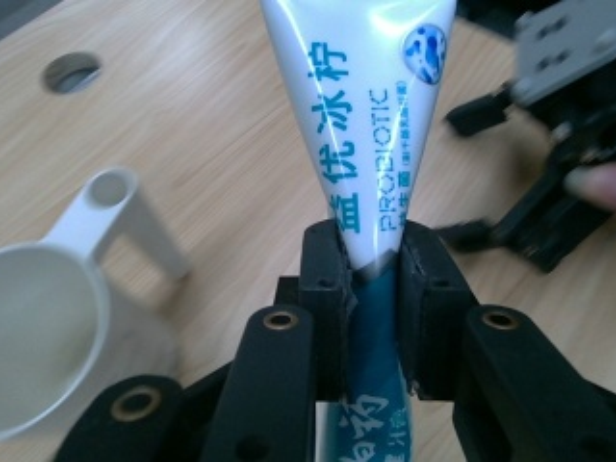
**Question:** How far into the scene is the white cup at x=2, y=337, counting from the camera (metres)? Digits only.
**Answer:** 0.19

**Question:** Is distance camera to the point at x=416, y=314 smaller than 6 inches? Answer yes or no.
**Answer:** Yes

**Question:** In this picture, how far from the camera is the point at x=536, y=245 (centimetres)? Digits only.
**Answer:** 21

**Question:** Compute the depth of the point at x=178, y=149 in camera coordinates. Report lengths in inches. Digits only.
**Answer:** 13

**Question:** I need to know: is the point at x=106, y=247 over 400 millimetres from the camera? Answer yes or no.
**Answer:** No

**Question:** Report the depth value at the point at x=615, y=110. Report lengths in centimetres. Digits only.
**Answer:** 18

